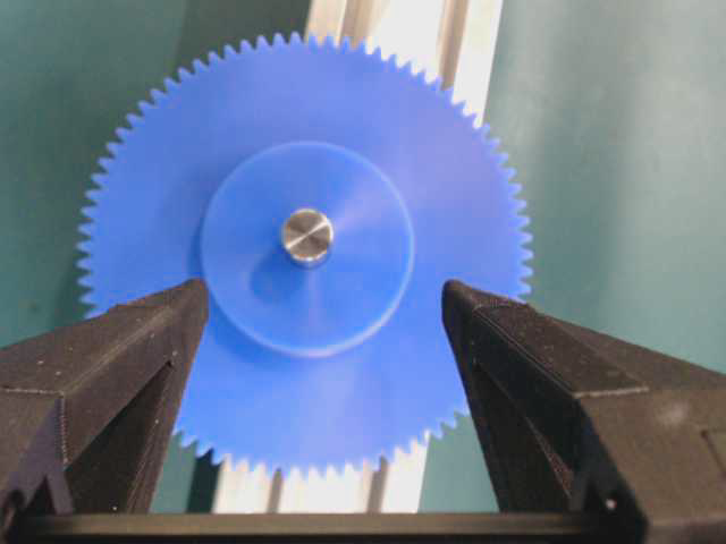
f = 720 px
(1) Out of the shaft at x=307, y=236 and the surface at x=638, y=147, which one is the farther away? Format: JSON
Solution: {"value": "surface at x=638, y=147"}
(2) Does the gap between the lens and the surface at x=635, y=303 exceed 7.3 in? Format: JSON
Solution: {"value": true}
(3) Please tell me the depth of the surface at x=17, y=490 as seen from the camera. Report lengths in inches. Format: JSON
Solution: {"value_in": 3.4}
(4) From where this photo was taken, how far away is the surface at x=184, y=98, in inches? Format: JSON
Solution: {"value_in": 6.7}
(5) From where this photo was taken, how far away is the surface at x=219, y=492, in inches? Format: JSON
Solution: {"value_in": 7.9}
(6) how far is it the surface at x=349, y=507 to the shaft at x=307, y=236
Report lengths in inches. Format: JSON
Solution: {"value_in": 4.0}
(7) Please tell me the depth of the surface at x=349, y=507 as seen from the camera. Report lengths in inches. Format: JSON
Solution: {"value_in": 8.3}
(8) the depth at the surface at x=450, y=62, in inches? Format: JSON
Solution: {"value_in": 9.1}
